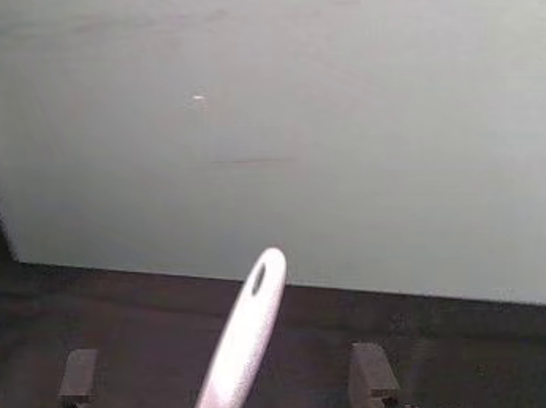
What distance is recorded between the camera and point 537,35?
61.5 cm

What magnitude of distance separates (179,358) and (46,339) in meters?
0.111

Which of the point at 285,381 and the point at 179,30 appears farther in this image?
the point at 179,30

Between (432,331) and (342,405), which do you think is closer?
(342,405)

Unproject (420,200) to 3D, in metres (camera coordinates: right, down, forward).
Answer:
(0.166, -0.006, 0.747)

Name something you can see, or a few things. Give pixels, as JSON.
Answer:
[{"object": "spoon handle", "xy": [235, 381]}]

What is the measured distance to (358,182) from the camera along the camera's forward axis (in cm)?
75.7

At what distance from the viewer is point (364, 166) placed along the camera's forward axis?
74.3 centimetres

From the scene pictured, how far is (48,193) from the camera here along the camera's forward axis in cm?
91.8

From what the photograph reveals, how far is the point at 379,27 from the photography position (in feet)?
2.132

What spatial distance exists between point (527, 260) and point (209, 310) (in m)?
0.440

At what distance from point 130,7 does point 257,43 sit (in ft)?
0.533

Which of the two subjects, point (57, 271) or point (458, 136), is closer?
point (57, 271)

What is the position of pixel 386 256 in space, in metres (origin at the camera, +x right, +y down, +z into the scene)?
(0.137, 0.063, 0.804)

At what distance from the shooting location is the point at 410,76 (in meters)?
0.669

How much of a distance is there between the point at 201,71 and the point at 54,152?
282 mm

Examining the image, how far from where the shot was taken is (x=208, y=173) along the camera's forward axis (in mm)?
812

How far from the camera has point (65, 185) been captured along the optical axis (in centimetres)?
89.9
